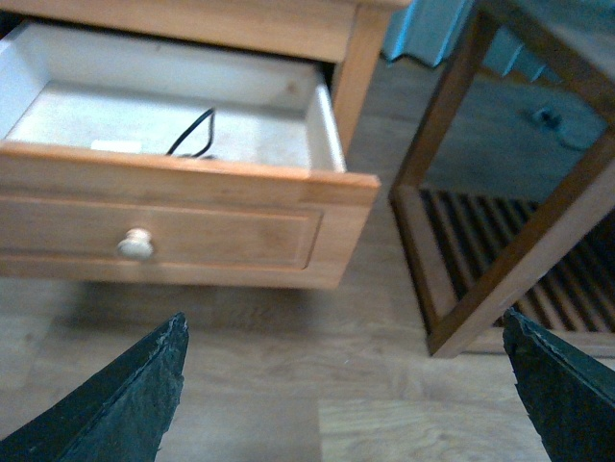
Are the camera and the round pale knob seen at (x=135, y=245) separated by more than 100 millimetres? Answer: Yes
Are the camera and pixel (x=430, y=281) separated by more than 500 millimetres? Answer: Yes
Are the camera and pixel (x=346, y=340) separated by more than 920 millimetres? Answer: No
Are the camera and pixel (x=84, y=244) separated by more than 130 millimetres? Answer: Yes
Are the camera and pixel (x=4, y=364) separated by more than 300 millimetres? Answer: Yes
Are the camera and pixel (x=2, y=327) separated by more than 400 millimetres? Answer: Yes
